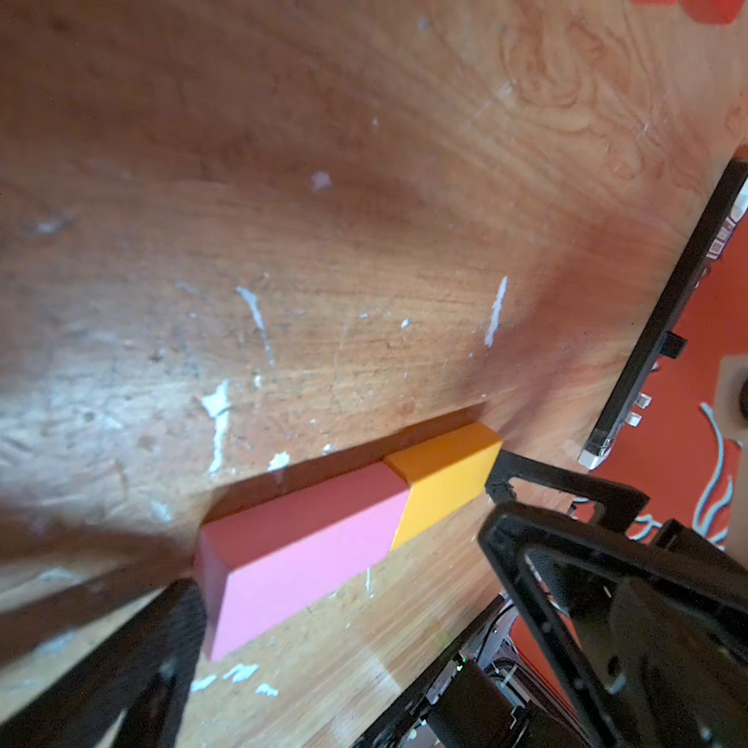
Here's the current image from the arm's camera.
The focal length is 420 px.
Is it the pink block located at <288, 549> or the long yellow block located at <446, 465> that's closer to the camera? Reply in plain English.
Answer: The nearer to the camera, of the pink block located at <288, 549> and the long yellow block located at <446, 465>, is the pink block.
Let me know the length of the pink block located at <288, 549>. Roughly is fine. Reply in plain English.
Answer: End to end, the pink block located at <288, 549> spans about 60 mm.
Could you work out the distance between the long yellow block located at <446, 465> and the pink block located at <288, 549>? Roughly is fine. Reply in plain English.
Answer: Measured point to point, the long yellow block located at <446, 465> and the pink block located at <288, 549> are 66 mm apart.
